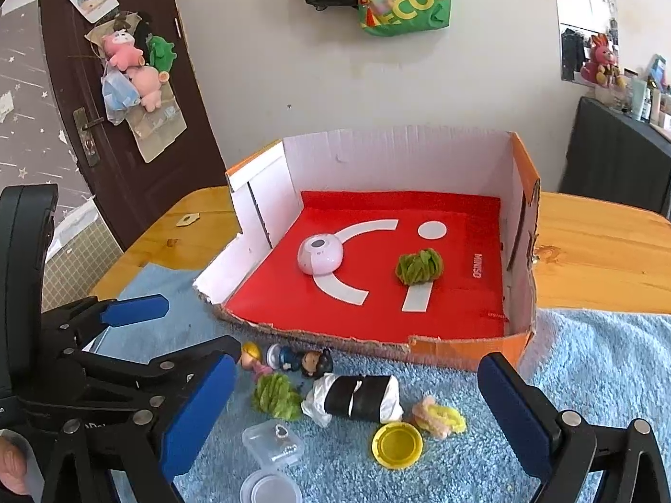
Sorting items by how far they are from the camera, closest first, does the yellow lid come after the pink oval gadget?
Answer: No.
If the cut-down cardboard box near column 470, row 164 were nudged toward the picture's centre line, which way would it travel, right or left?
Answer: Left.
